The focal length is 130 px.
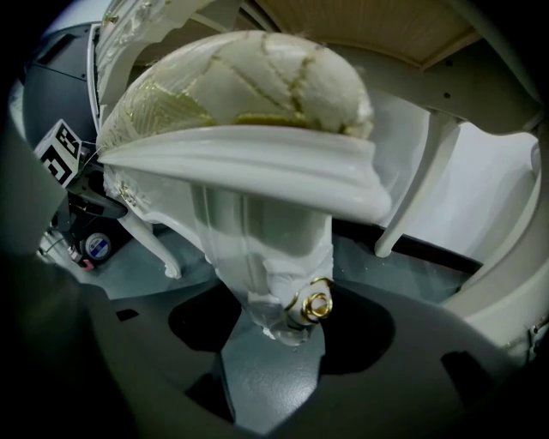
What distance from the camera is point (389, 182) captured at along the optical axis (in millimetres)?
371

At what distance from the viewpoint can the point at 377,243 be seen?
472mm

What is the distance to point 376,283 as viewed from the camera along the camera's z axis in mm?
382

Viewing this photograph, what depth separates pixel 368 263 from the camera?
0.451 meters

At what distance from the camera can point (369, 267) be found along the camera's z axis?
0.439m

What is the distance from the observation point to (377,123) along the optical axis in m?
0.288

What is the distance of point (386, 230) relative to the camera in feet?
1.366

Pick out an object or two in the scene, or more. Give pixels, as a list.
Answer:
- gold ring (317, 304)
